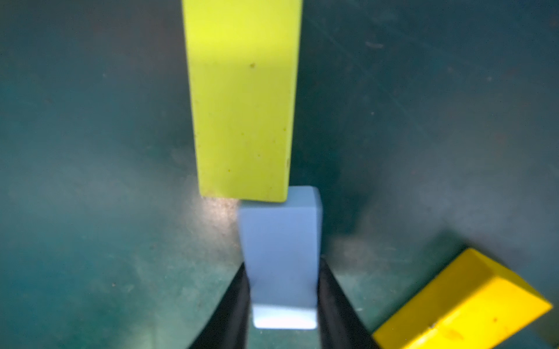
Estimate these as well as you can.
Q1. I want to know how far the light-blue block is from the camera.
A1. 69 mm

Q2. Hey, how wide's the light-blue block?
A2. 28 mm

